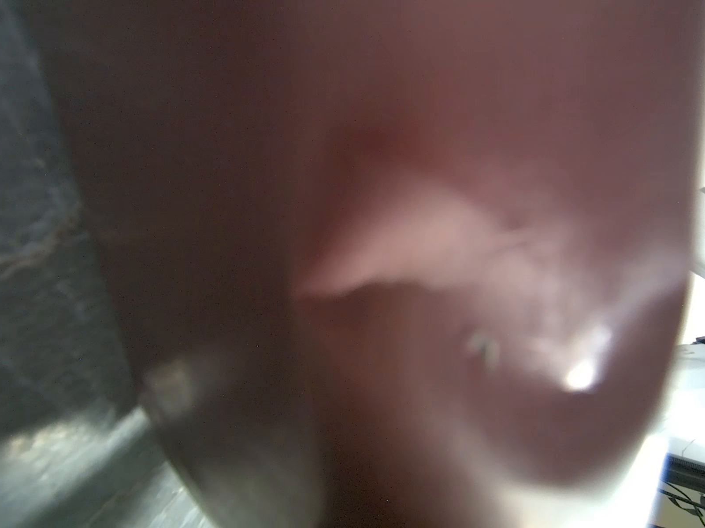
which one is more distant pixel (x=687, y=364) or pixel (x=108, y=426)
pixel (x=687, y=364)
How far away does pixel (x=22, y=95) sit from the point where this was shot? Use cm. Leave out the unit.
5.0
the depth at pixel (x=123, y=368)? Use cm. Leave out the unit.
6.8
